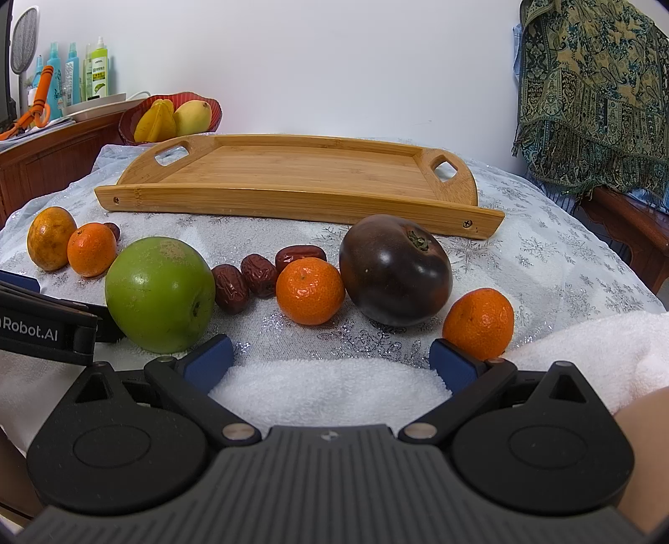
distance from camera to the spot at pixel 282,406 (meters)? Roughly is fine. About 0.11 m.
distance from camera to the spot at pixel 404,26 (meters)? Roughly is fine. About 0.56 m.
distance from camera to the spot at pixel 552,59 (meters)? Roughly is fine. About 0.48 m.
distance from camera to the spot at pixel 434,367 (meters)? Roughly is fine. About 0.14 m.
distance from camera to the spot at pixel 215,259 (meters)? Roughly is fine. About 0.21 m.
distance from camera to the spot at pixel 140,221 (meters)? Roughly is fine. About 0.25 m.
